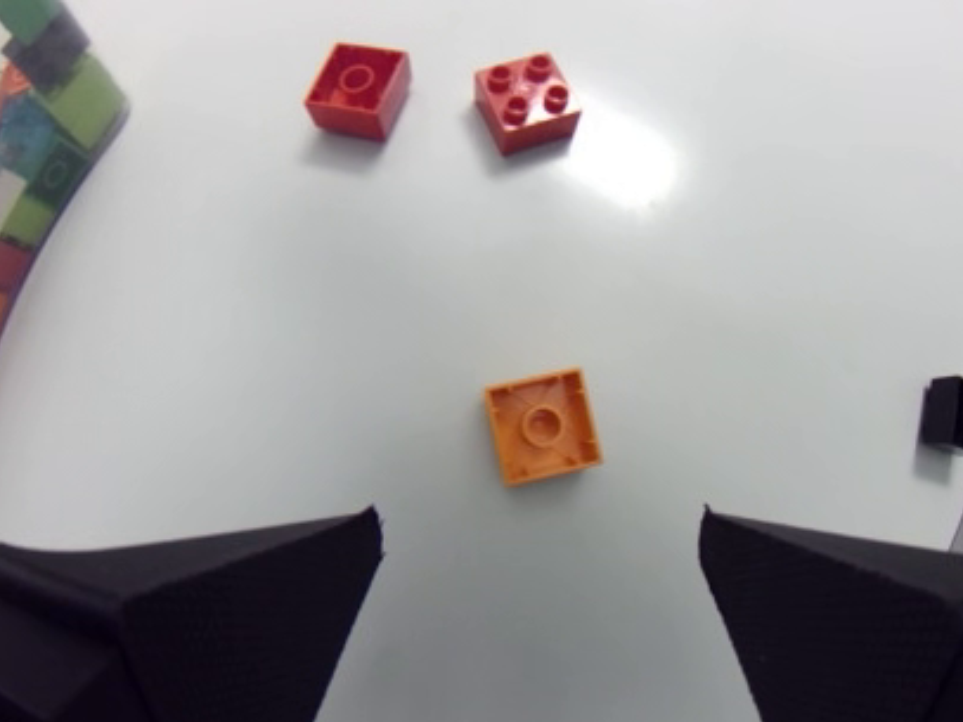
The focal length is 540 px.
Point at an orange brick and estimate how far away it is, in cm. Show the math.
Location: (538, 405)
Endpoints: (531, 377), (553, 474)
Apparent size = sqrt((553 - 531)**2 + (474 - 377)**2) = 99 px
True size ~ 3.3 cm
Depth = focal length * true size / apparent size = 540 * 3.3 / 99 = 18.0 cm
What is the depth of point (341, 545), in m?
0.096
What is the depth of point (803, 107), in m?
0.213
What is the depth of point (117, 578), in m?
0.045
